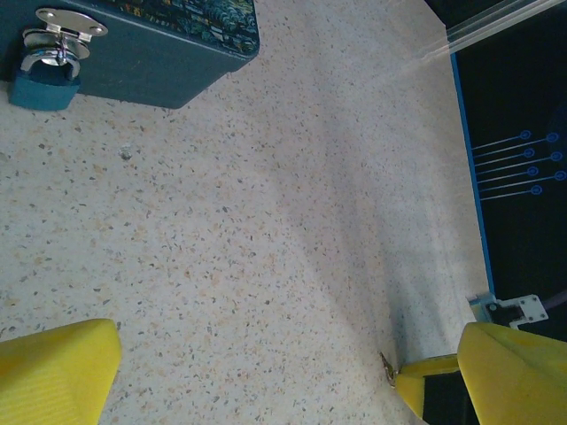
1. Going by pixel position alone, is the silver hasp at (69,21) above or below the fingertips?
The silver hasp at (69,21) appears above the fingertips in the photo.
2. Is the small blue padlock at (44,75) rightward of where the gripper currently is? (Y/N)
N
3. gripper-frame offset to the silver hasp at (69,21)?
The silver hasp at (69,21) is 8.1 centimeters left, 7.8 centimeters up and 7.4 centimeters forward.
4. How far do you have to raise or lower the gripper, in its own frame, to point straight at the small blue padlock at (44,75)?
Should be 5.8 centimeters up.
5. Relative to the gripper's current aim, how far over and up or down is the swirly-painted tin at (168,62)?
Roughly 5.8 centimeters left and 6.2 centimeters up.
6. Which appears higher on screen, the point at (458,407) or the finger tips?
In the 2D image, the finger tips appear higher than the point at (458,407).
